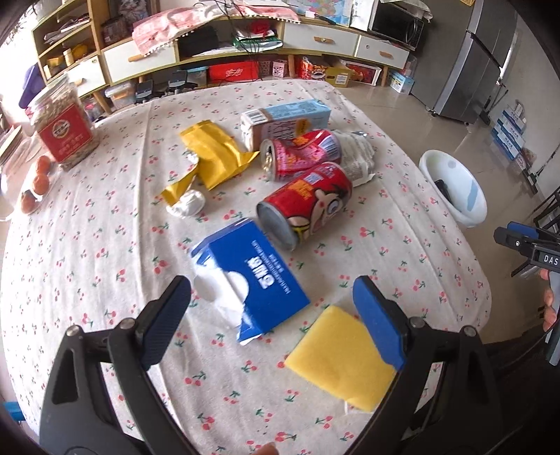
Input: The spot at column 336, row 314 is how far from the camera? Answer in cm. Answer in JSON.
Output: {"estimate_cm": 14.5}
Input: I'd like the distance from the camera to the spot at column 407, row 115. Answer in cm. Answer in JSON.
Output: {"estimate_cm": 103.8}
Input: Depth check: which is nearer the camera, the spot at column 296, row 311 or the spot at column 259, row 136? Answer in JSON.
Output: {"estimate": "spot at column 296, row 311"}
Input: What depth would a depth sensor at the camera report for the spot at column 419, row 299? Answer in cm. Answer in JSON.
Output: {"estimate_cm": 17.7}
